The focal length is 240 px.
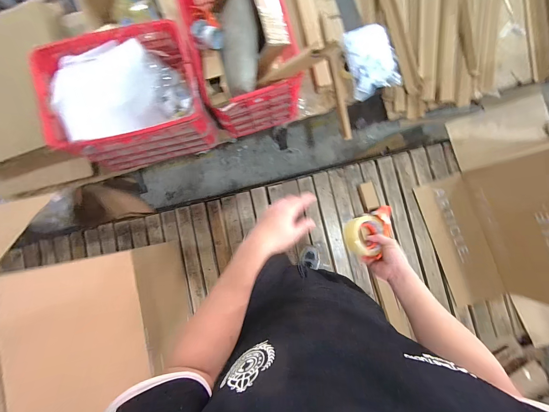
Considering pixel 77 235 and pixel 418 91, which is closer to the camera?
pixel 418 91

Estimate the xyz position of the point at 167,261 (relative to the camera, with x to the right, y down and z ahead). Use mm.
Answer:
(-606, 318, 1362)

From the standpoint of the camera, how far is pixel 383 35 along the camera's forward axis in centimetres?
125.1

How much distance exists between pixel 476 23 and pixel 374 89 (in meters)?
0.606

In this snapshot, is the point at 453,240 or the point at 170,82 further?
the point at 453,240

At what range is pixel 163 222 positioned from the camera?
5.037 feet

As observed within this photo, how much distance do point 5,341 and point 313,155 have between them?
1958mm

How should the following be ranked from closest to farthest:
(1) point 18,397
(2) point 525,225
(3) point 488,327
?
(1) point 18,397 → (2) point 525,225 → (3) point 488,327

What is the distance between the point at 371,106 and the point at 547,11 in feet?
3.289

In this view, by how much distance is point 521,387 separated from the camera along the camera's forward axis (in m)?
1.496

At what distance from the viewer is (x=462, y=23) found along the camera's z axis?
125.0 cm

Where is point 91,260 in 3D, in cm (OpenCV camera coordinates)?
(-53.1, 15.6, 69.3)

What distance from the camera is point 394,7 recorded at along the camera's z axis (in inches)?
50.00

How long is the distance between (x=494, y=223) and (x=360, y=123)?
1.194 metres

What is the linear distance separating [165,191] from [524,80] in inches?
102.15

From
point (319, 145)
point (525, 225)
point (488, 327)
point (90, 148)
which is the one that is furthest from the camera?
point (319, 145)

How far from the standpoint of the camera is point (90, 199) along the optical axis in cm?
184.6

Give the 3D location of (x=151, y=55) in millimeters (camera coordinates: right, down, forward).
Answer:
(-523, -639, 1021)

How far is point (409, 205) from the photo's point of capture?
1459 mm

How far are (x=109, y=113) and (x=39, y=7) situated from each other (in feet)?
3.196

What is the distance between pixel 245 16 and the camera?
100.7 cm

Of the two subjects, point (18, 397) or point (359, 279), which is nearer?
point (18, 397)

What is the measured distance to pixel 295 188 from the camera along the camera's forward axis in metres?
1.511
